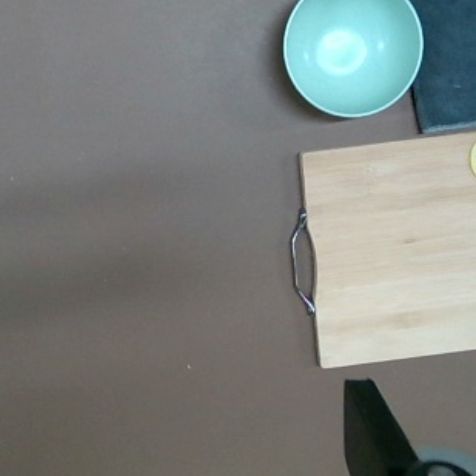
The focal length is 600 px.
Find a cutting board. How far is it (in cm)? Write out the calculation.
Position in the image: (424, 248)
Opposite edges: (449, 135), (473, 348)
Span in the image = √((473 - 449)² + (348 - 135)²) = 214 px
True span ≈ 23.4 cm
Distance = focal length × true span / span in the image = 600 × 23.4 / 214 = 65.6 cm
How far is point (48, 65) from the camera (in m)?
0.598
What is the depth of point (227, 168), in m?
0.618
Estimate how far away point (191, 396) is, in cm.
64.7
